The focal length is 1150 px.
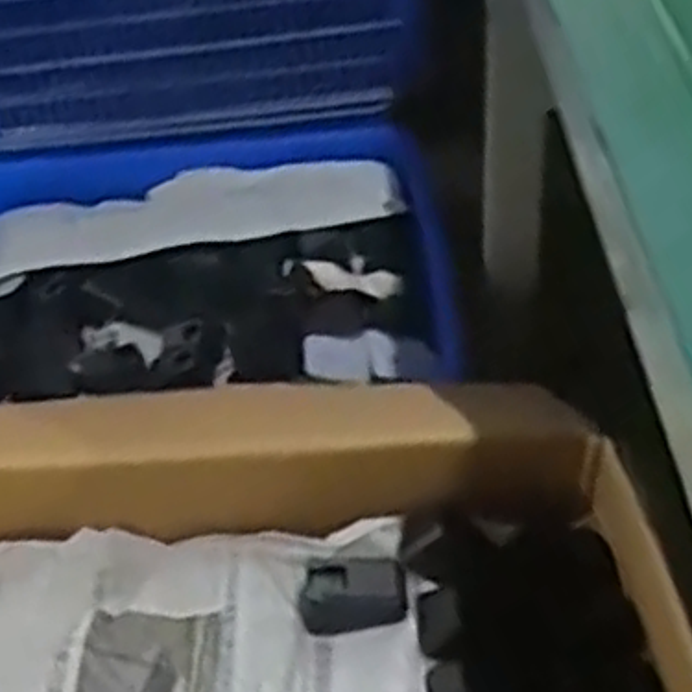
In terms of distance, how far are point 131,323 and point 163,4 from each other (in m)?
0.360

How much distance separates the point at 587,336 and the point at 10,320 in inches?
23.39

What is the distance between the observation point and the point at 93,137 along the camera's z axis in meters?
1.349

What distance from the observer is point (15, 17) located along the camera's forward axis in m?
1.248

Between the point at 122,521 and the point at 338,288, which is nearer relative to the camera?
the point at 122,521

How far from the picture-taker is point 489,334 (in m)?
1.156

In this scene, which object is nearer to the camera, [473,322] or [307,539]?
[307,539]

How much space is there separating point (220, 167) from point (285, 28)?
0.596ft

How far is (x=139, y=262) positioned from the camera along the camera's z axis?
120.9 centimetres

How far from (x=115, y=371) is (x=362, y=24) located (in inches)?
18.92

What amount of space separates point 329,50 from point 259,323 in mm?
350

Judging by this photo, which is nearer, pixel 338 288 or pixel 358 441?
pixel 358 441

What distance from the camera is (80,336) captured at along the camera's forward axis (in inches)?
46.36

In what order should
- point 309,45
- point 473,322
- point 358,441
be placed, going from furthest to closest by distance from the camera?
point 309,45 > point 473,322 > point 358,441

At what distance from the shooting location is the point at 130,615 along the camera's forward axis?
0.751 m

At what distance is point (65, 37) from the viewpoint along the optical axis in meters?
1.266

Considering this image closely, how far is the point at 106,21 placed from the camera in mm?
1250

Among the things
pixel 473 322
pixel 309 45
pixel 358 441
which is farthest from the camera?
pixel 309 45

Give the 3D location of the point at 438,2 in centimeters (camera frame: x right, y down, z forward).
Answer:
(10.1, -37.5, 124.8)

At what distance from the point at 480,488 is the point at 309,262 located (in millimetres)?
480

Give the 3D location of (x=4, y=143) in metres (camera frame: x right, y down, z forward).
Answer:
(-0.408, -0.243, 1.346)

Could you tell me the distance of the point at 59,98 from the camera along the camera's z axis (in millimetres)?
1314

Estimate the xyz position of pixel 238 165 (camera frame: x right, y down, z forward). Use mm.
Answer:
(-128, -217, 1363)
